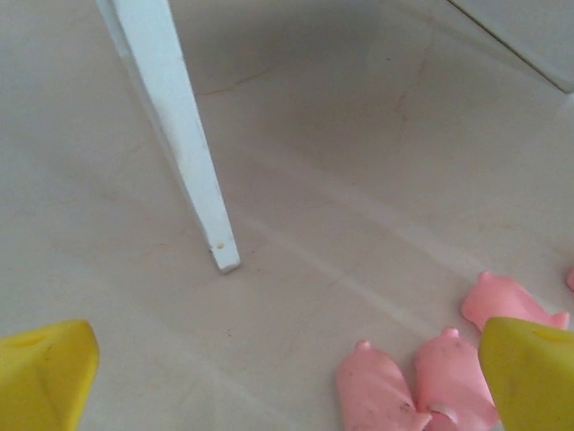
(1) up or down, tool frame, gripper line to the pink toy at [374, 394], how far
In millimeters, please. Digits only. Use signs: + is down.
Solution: 68
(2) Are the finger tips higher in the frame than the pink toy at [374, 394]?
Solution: yes
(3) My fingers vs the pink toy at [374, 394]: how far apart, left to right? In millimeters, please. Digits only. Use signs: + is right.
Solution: 36
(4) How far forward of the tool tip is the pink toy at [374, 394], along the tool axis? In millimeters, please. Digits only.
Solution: 36
